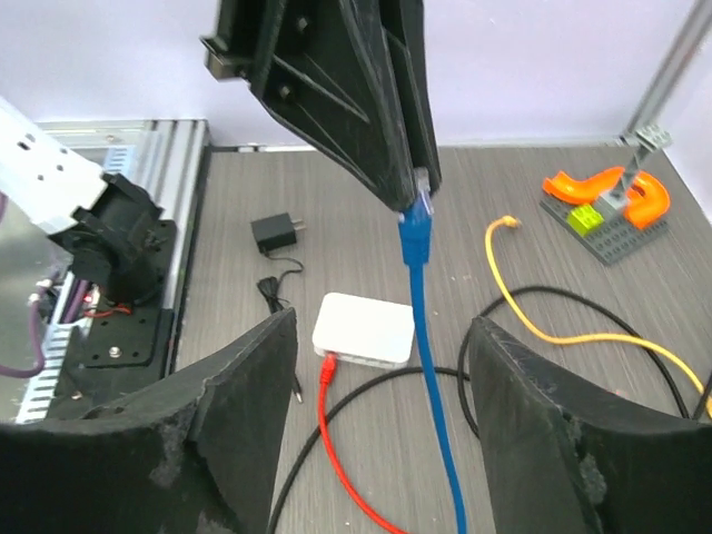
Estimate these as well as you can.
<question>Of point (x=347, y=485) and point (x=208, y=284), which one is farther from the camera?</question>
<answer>point (x=208, y=284)</answer>
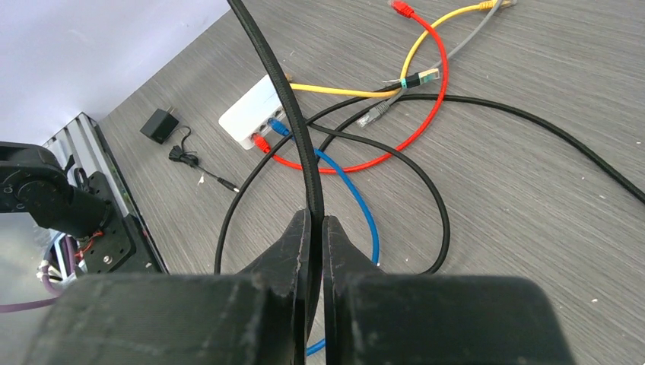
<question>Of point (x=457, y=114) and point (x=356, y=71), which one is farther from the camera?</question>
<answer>point (x=356, y=71)</answer>
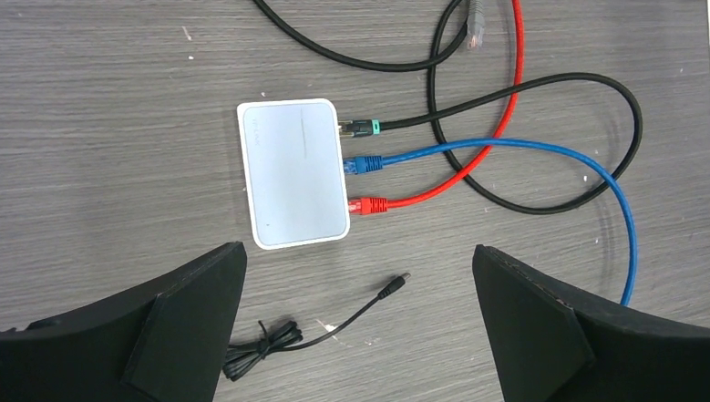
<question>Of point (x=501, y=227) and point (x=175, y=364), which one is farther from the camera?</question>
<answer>point (x=501, y=227)</answer>
